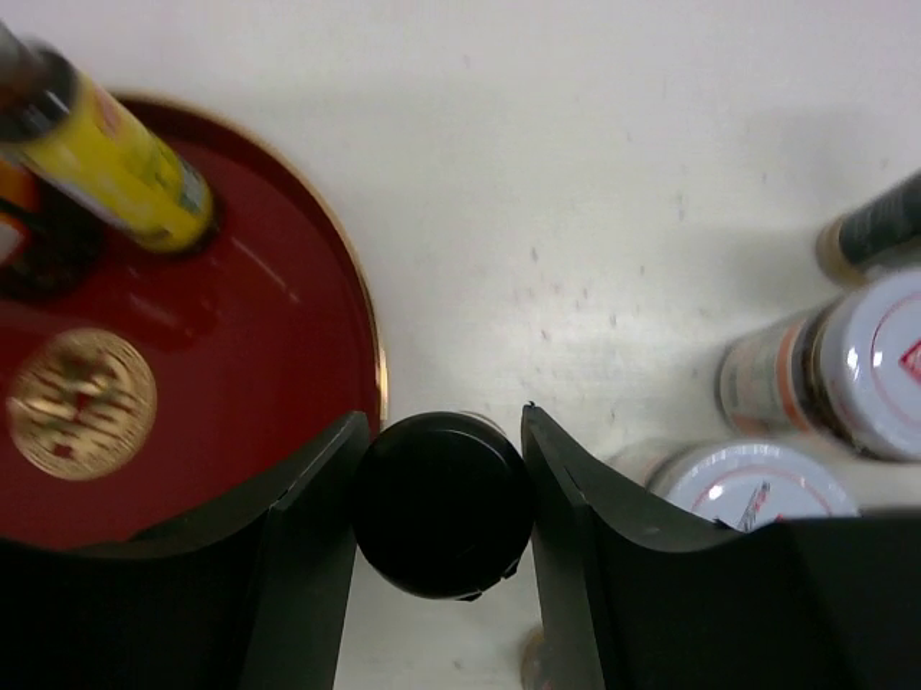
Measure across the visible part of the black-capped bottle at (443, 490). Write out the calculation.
Actual span ~ 3.9 cm
Endpoints: (438, 599), (447, 413)
Apparent span = sqrt((447 - 438)**2 + (599 - 413)**2) = 186 px
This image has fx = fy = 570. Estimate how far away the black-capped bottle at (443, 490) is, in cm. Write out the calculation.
Distance from the camera = focal length * actual span / apparent span = 570 * 3.9 / 186 = 12.0 cm
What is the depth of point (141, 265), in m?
0.28
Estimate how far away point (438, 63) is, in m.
0.30
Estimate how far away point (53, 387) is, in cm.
27.0
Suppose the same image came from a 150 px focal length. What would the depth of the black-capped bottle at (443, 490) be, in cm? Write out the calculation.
Distance from the camera = focal length * actual span / apparent span = 150 * 3.9 / 186 = 3.1 cm
